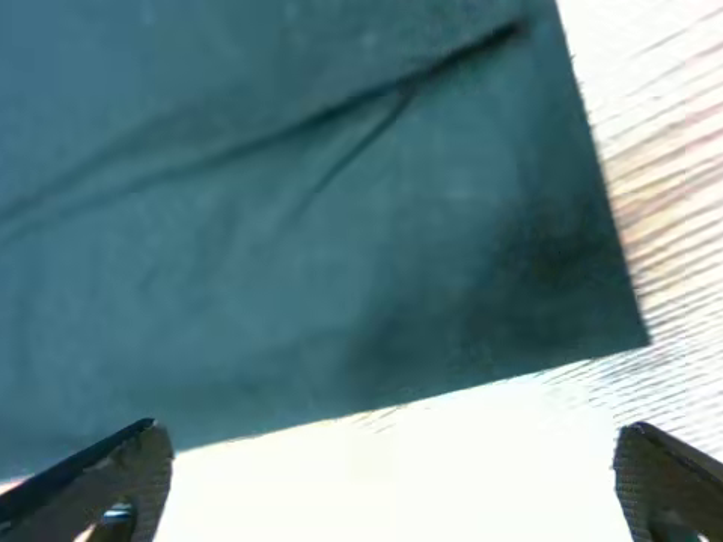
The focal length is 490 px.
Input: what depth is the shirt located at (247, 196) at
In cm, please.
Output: approx. 19.7 centimeters
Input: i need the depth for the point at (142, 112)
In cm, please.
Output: approx. 20.4 centimeters
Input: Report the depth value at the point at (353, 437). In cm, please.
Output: approx. 20.6 centimeters
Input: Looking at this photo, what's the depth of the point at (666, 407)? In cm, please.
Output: approx. 16.4 centimeters
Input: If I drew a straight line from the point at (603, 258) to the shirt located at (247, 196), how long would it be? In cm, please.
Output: approx. 13.4 centimeters
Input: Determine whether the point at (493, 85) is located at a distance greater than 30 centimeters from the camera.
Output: no
